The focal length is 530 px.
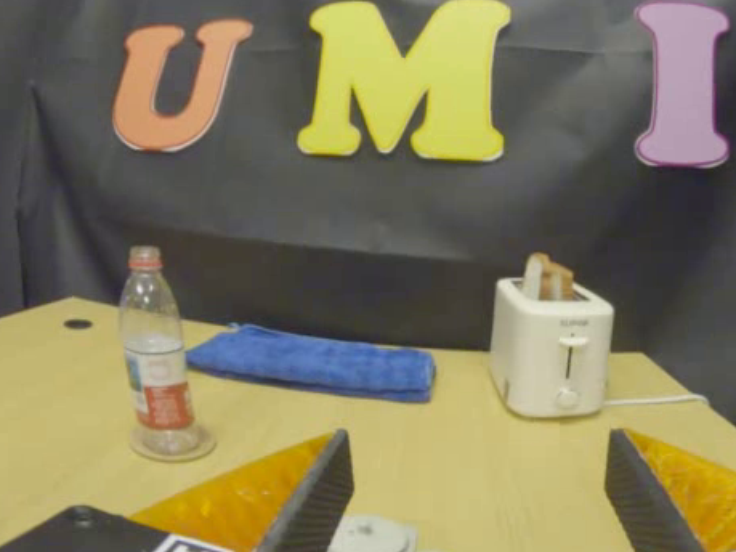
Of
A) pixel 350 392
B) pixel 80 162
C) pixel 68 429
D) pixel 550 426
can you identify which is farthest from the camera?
pixel 80 162

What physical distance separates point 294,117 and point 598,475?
786 mm

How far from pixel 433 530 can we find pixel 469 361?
19.16 inches

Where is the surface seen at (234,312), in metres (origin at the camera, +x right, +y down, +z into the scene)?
(-0.257, 0.078, 0.994)

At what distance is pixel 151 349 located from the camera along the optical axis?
44.9cm

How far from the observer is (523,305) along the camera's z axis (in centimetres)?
63.9

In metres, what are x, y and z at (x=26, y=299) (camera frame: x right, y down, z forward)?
(-0.776, 0.071, 0.997)

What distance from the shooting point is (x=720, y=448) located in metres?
0.502

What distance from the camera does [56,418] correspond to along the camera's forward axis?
523 mm

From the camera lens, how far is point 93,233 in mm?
999

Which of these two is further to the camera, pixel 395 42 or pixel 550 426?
pixel 395 42

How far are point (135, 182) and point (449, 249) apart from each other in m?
0.628

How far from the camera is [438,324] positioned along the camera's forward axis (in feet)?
2.946

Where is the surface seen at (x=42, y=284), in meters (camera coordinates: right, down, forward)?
(-0.732, 0.034, 1.008)

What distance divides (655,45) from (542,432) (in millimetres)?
684

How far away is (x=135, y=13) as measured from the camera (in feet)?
2.989

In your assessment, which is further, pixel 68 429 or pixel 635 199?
pixel 635 199

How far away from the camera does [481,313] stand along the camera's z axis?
0.872m

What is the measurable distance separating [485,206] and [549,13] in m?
0.383

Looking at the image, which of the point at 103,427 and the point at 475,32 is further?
the point at 475,32

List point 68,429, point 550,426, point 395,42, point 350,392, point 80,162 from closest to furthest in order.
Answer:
point 68,429 → point 550,426 → point 350,392 → point 395,42 → point 80,162

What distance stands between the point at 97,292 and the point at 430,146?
0.789m

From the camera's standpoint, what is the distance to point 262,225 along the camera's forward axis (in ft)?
3.054
